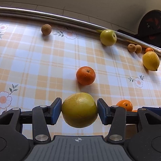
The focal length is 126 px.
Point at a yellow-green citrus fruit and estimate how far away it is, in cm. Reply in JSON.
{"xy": [79, 110], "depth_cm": 12.8}
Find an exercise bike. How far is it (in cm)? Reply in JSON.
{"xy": [156, 24], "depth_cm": 105.3}
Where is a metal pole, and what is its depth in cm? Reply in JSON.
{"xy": [47, 16], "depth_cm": 30.9}
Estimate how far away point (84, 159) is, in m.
0.04
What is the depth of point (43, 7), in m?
1.20
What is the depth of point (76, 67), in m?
0.27
